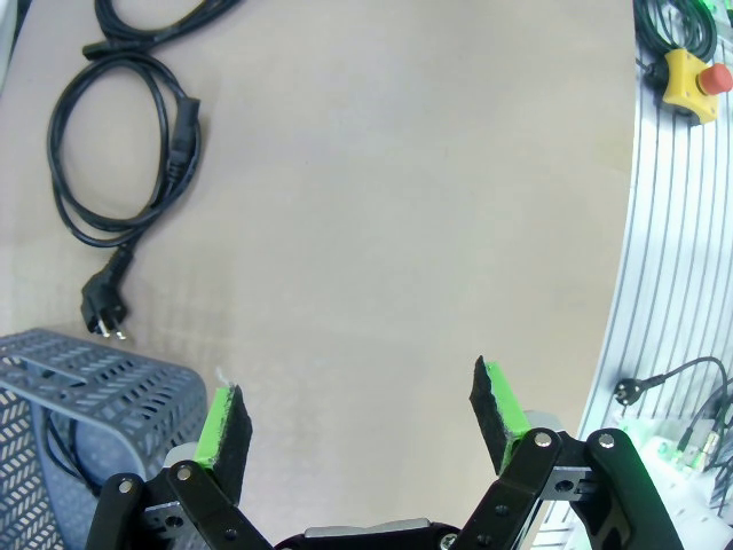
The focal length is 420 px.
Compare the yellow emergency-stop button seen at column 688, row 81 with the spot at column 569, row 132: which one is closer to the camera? The spot at column 569, row 132.
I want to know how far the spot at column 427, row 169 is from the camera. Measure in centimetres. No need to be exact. 28 cm.
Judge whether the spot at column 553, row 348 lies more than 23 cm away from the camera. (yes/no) Yes.
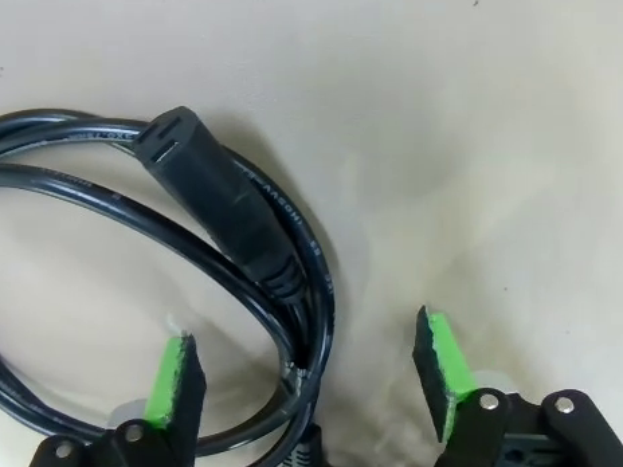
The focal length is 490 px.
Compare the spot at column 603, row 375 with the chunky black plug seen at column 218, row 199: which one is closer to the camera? The chunky black plug seen at column 218, row 199.
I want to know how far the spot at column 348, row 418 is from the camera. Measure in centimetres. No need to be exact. 18 cm.
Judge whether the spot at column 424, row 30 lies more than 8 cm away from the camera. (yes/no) Yes.
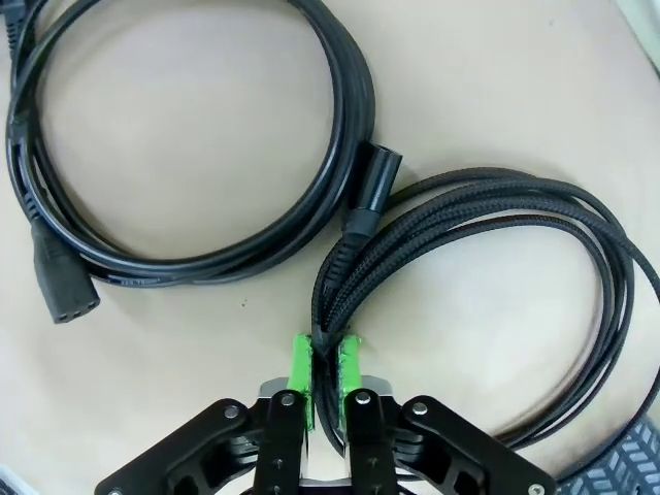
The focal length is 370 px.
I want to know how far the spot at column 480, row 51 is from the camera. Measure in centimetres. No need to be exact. 12 cm.
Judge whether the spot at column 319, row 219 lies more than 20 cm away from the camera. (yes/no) No.
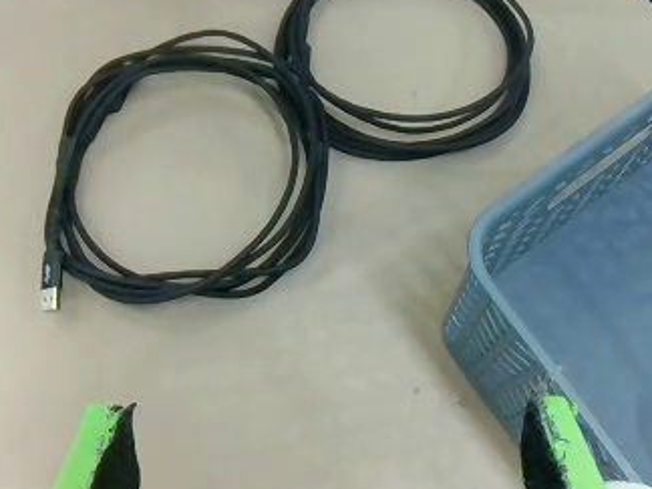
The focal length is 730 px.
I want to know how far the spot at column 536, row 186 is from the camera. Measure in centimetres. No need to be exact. 29 cm.
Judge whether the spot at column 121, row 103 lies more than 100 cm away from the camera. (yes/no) No.
